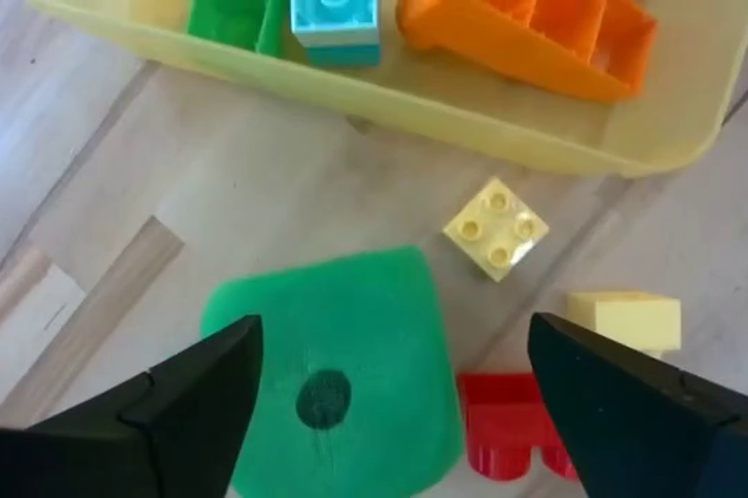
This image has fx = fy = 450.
Prompt: Someone behind the camera has a finger on the red block at pixel (507, 423). Should I tell them to slide it left or right to reach the green dotted die at pixel (326, 374)?
Options: left | right
Response: left

Prompt: As the camera sees it, on which side, right or left, is the pale yellow block at pixel (625, 321) free to be touched without a sideways swipe also catching the red block at pixel (507, 423)?
Options: left | right
Response: right

Prompt: A curtain drawn across the picture starting from the right side would cover which first, the green dotted die at pixel (326, 374) or the pale yellow block at pixel (625, 321)?
Options: the pale yellow block | the green dotted die
Response: the pale yellow block

Prompt: In OpenGL-style texture coordinates with v = 0 at the bottom of the image, which has the greater v, the pale yellow block at pixel (625, 321) or the red block at pixel (507, 423)?
Options: the pale yellow block | the red block
Response: the pale yellow block

